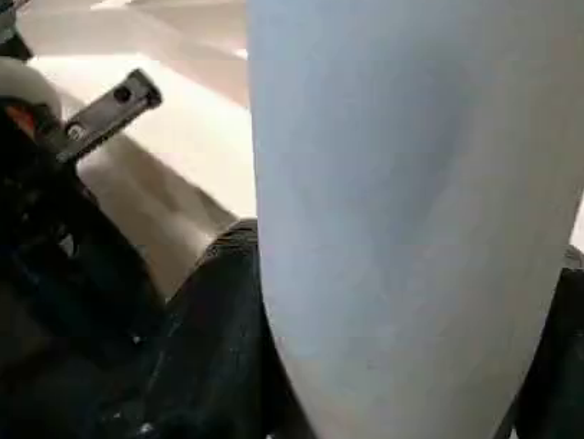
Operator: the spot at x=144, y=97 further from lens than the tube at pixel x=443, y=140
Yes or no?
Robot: Yes
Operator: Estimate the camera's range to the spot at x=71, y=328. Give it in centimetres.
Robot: 18.5
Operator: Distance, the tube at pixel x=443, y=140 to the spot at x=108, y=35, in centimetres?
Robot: 37.8
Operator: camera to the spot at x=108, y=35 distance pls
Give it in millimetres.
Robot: 382
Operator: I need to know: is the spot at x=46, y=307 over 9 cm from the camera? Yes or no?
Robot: Yes
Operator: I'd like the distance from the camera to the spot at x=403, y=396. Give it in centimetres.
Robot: 6.6
